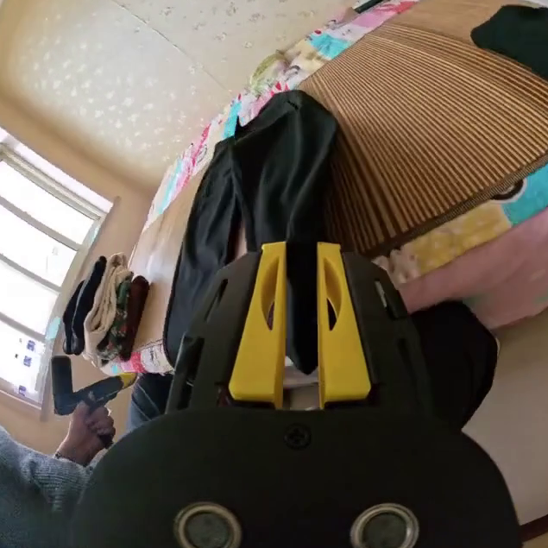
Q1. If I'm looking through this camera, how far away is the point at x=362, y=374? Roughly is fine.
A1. 6 cm

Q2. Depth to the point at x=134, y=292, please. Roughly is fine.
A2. 76 cm

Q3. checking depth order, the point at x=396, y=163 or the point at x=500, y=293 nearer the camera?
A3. the point at x=500, y=293

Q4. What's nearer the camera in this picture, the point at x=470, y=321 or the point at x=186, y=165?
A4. the point at x=470, y=321

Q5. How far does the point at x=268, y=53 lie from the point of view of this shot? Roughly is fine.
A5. 104 cm

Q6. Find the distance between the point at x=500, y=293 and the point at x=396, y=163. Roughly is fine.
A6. 21 cm

